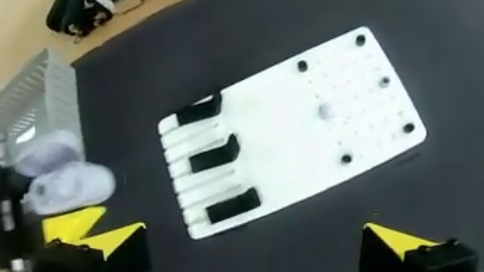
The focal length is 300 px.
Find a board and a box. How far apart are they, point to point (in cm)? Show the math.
Board: at (295, 128), depth: about 33.6 cm
Box: at (23, 101), depth: about 44.3 cm
Offset in the image plane: about 51.7 cm
Depth offset = 44.3 - 33.6 = 10.7 cm
Total distance = sqrt(offset in the image plane^2 + depth offset^2) = sqrt(51.7^2 + 10.7^2) = 52.8 cm
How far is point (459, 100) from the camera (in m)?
0.307
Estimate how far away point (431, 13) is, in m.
0.339
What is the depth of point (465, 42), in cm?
32.0
